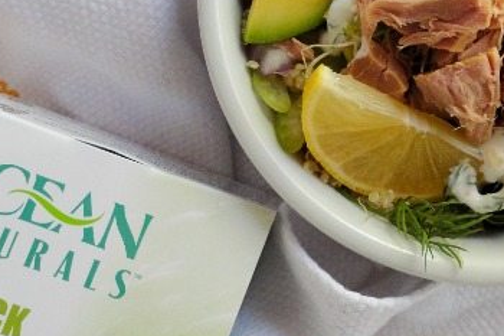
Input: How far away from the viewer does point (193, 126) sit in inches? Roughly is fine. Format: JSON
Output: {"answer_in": 18}
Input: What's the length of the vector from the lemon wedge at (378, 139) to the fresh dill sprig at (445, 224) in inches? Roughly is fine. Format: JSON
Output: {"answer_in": 1}
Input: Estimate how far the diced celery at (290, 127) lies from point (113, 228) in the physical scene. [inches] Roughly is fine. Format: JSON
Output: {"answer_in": 2}
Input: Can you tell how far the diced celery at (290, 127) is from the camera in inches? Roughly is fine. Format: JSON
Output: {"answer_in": 17}
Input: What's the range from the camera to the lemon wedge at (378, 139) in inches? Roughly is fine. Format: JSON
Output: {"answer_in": 16}
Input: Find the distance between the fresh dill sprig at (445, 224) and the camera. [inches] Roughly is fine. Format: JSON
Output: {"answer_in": 17}
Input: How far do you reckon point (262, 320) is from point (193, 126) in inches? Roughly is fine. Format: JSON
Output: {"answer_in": 2}
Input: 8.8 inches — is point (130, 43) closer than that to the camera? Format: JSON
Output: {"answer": false}
